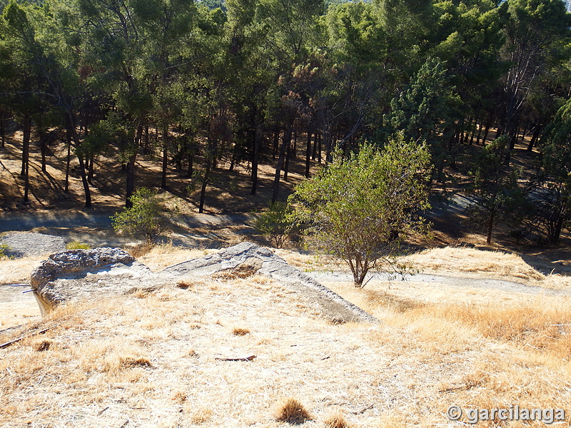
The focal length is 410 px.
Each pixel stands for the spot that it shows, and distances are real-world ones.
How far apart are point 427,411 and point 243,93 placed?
24619 mm

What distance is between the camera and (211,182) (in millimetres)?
33625

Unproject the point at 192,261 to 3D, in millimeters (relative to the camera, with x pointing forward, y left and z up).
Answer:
(11789, 2661, -1356)

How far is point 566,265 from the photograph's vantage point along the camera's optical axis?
20.1 metres

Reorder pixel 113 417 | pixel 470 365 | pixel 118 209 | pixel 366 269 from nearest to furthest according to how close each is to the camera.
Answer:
1. pixel 113 417
2. pixel 470 365
3. pixel 366 269
4. pixel 118 209

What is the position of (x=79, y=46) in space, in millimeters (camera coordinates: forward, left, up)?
(24953, 12453, 10122)

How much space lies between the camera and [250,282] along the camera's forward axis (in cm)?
1031

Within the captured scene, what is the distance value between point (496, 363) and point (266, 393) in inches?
126

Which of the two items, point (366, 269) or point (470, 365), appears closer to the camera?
point (470, 365)

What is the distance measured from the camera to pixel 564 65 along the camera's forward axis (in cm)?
3478

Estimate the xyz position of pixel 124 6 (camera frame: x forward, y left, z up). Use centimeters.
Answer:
(2483, 968, 1248)

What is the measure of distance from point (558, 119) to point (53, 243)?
27.9 m

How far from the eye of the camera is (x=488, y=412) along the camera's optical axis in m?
4.54

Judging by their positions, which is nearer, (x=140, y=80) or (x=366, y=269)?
(x=366, y=269)

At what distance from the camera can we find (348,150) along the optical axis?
26.4 metres

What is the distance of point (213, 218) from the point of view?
27.4m

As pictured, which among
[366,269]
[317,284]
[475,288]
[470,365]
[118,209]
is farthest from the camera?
[118,209]

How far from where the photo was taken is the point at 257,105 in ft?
88.3

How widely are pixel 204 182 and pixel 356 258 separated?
16734 millimetres

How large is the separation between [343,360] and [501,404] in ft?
6.74

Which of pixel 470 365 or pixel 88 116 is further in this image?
pixel 88 116

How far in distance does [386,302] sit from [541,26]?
34.7 metres

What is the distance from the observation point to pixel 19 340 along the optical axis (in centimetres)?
616
